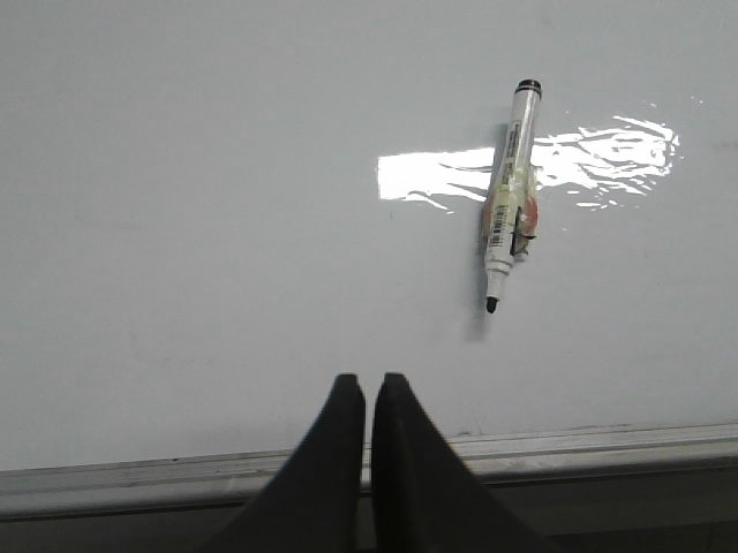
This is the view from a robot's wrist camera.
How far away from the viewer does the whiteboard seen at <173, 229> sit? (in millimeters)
315 mm.
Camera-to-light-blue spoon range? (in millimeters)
No light-blue spoon in this image.
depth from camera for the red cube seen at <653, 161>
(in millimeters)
Not in this picture.
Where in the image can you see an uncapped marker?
<509, 196>
